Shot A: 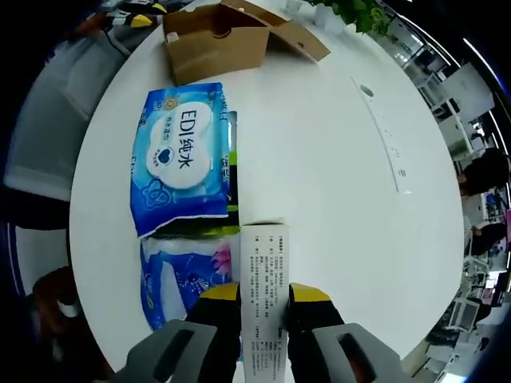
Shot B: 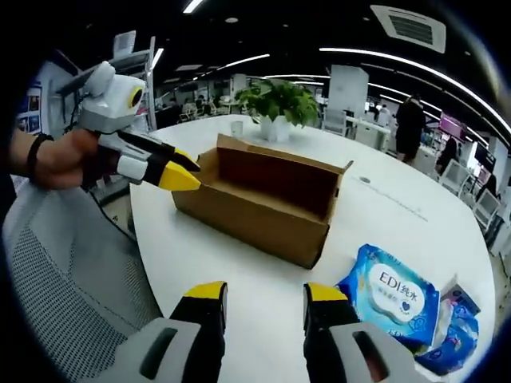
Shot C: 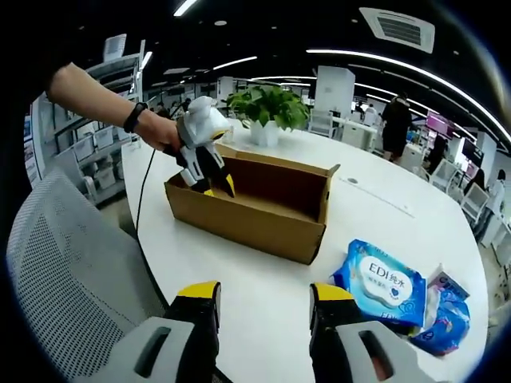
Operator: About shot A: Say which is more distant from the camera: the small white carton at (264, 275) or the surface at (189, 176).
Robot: surface at (189, 176)
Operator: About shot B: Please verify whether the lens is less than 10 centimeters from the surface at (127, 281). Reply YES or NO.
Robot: NO.
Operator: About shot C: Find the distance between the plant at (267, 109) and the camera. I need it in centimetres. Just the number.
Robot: 62
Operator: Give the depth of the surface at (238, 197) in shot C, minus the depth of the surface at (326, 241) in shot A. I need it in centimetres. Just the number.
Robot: 21
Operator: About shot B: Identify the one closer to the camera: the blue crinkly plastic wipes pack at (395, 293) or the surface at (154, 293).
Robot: blue crinkly plastic wipes pack at (395, 293)
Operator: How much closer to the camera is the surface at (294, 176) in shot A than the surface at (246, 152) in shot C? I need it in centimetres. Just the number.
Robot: 33
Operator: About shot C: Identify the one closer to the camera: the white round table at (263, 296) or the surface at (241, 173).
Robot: white round table at (263, 296)
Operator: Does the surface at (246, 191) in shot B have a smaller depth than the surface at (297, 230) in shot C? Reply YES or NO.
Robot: NO.
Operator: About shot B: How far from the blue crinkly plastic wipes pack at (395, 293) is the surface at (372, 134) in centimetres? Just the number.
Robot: 320
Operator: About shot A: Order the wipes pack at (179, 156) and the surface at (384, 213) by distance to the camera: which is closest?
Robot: wipes pack at (179, 156)
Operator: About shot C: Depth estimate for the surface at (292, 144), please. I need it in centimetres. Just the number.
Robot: 83
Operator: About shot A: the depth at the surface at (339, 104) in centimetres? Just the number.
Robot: 24
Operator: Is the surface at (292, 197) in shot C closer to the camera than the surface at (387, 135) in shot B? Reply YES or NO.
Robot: YES.
